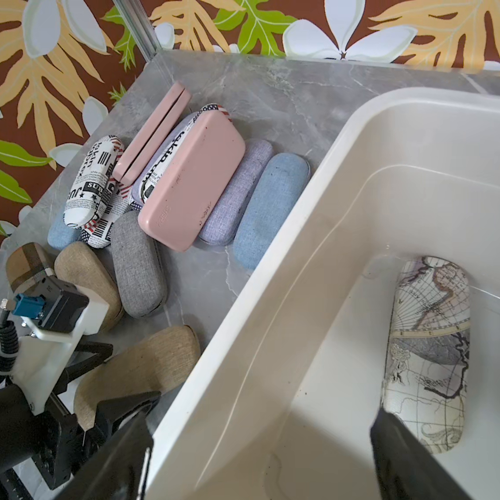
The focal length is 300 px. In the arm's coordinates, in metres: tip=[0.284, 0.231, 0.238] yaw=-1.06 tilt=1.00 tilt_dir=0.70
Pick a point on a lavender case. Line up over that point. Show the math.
Lavender case: pixel (238, 193)
Spot straight below the gripper: (319, 441)
Gap right in the image ≈ -0.074 m
Gap up in the image ≈ 0.266 m
Image right, in the arm's axes = (cos(yaw), sin(yaw)) = (cos(-1.06), sin(-1.06)) = (0.489, -0.872)
Image up, in the arm's axes = (-sin(yaw), cos(yaw)) = (0.872, 0.489)
Move = gap right * image right + gap up * image up = -0.074 * (0.489, -0.872) + 0.266 * (0.872, 0.489) = (0.196, 0.195) m
Goal = tip + move = (0.284, 0.231) + (0.196, 0.195) = (0.480, 0.426) m
Length of the move = sqrt(0.196^2 + 0.195^2) = 0.276 m
Lined up before the move (within 0.02 m)? 0.276 >= 0.02, so no
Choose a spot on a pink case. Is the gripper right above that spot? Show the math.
Pink case: pixel (192, 185)
Spot straight below the gripper: (319, 441)
Gap right in the image ≈ -0.118 m
Gap up in the image ≈ 0.253 m
Image right, in the arm's axes = (cos(yaw), sin(yaw)) = (cos(-1.06), sin(-1.06)) = (0.489, -0.872)
Image up, in the arm's axes = (-sin(yaw), cos(yaw)) = (0.872, 0.489)
Move = gap right * image right + gap up * image up = -0.118 * (0.489, -0.872) + 0.253 * (0.872, 0.489) = (0.163, 0.227) m
Goal = tip + move = (0.284, 0.231) + (0.163, 0.227) = (0.447, 0.458) m
Length of the move = sqrt(0.163^2 + 0.227^2) = 0.279 m
Lined up (within 0.02 m)? 0.279 >= 0.02, so no
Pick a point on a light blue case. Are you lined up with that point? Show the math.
Light blue case: pixel (269, 207)
Spot straight below the gripper: (319, 441)
Gap right in the image ≈ -0.034 m
Gap up in the image ≈ 0.240 m
Image right, in the arm's axes = (cos(yaw), sin(yaw)) = (cos(-1.06), sin(-1.06)) = (0.489, -0.872)
Image up, in the arm's axes = (-sin(yaw), cos(yaw)) = (0.872, 0.489)
Move = gap right * image right + gap up * image up = -0.034 * (0.489, -0.872) + 0.240 * (0.872, 0.489) = (0.193, 0.147) m
Goal = tip + move = (0.284, 0.231) + (0.193, 0.147) = (0.477, 0.378) m
Length of the move = sqrt(0.193^2 + 0.147^2) = 0.243 m
Lined up (within 0.02 m)? 0.243 >= 0.02, so no
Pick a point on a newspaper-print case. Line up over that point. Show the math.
Newspaper-print case: pixel (92, 185)
Spot straight below the gripper: (319, 441)
Gap right in the image ≈ -0.287 m
Gap up in the image ≈ 0.303 m
Image right, in the arm's axes = (cos(yaw), sin(yaw)) = (cos(-1.06), sin(-1.06)) = (0.489, -0.872)
Image up, in the arm's axes = (-sin(yaw), cos(yaw)) = (0.872, 0.489)
Move = gap right * image right + gap up * image up = -0.287 * (0.489, -0.872) + 0.303 * (0.872, 0.489) = (0.124, 0.398) m
Goal = tip + move = (0.284, 0.231) + (0.124, 0.398) = (0.408, 0.629) m
Length of the move = sqrt(0.124^2 + 0.398^2) = 0.417 m
Lined up before the move (within 0.02 m)? 0.417 >= 0.02, so no
